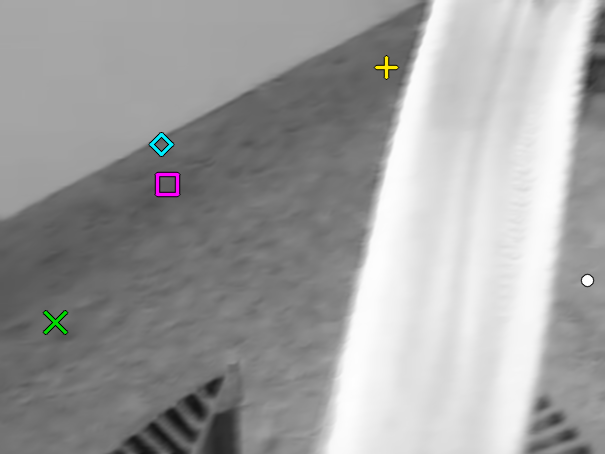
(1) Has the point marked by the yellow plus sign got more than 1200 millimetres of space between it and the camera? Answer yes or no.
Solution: No.
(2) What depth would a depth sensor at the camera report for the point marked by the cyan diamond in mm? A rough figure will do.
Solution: 498 millimetres.
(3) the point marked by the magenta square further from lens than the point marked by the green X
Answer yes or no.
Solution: Yes.
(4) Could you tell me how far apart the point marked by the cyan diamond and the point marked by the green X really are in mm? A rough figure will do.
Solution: 160 millimetres.
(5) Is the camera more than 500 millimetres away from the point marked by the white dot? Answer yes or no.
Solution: No.
